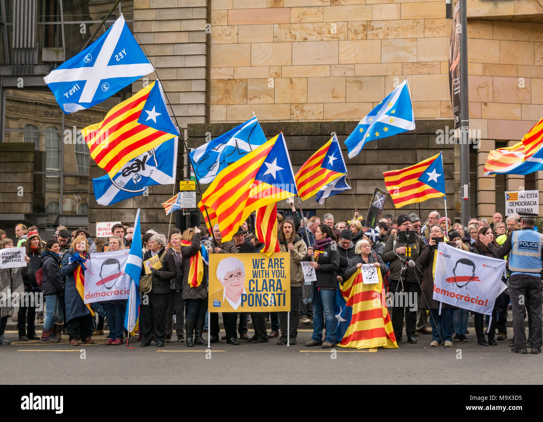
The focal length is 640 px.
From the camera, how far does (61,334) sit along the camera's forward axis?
11.4 metres

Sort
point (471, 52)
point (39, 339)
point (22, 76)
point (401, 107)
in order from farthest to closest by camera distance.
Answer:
point (22, 76)
point (471, 52)
point (401, 107)
point (39, 339)

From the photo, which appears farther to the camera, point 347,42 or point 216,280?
point 347,42

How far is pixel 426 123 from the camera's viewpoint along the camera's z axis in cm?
1859

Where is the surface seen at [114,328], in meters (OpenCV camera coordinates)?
(-2.72, 2.03, 10.99)

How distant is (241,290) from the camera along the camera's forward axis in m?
10.4

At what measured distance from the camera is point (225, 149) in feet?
38.5

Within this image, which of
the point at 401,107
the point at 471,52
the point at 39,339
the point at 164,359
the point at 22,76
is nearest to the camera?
the point at 164,359

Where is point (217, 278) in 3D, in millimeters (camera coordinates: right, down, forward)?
(-881, 1104, 10430)

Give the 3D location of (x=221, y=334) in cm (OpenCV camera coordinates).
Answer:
(-96, 238, 1219)

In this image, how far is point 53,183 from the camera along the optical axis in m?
24.5

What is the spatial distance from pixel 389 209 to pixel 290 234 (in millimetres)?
8564

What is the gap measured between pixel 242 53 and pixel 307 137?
415 centimetres

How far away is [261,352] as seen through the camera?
9.79 metres

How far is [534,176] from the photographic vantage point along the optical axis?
2086cm

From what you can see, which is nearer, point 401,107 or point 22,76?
point 401,107

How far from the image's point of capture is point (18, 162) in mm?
23594

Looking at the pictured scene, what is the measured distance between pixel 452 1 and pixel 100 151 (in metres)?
13.7

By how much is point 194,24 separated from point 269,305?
43.6 feet

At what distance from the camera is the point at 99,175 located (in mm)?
19312

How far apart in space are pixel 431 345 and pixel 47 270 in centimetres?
662

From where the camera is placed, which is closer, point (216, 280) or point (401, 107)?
point (216, 280)

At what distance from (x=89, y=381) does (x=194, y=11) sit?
15739mm
